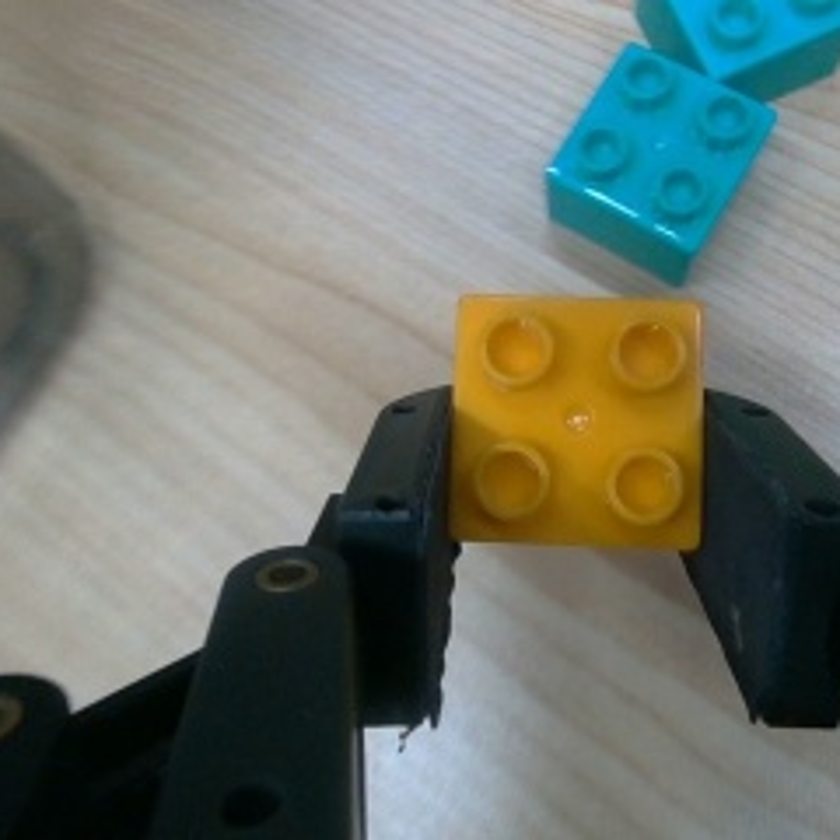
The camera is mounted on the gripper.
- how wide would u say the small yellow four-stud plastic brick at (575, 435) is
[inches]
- 1.3 in
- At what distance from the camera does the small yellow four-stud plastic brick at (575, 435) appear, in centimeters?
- 10.0 cm
